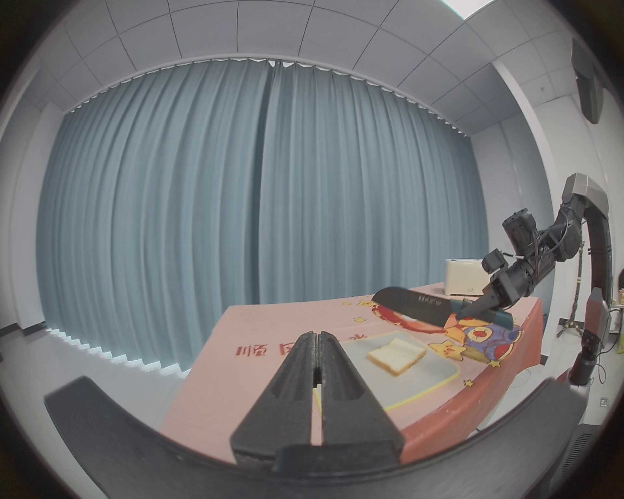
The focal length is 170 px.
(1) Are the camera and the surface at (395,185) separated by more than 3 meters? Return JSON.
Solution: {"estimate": false}
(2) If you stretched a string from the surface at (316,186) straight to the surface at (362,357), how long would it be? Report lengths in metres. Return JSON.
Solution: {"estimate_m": 1.14}
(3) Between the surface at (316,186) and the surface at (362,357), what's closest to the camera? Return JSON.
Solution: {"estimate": "surface at (362,357)"}
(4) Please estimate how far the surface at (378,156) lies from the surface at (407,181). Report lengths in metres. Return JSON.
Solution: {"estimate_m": 0.38}
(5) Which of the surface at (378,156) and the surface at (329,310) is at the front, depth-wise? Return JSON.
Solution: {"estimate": "surface at (329,310)"}
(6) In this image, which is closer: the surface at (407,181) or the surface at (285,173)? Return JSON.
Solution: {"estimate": "surface at (285,173)"}
